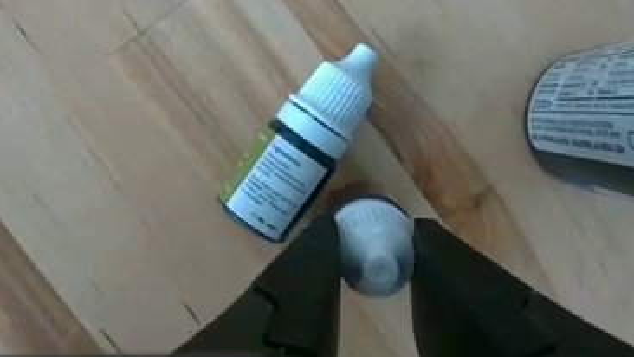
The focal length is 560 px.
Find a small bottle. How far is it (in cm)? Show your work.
Pixel: (274, 186)
Endpoints: (244, 226), (371, 50)
Apparent span = √((371 - 244)² + (226 - 50)²) = 217 px
Actual span ≈ 5.0 cm
Depth = focal length × actual span / apparent span = 560 × 5.0 / 217 = 12.9 cm
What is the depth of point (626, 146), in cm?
9.8
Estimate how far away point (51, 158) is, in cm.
14.1
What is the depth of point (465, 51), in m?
0.15
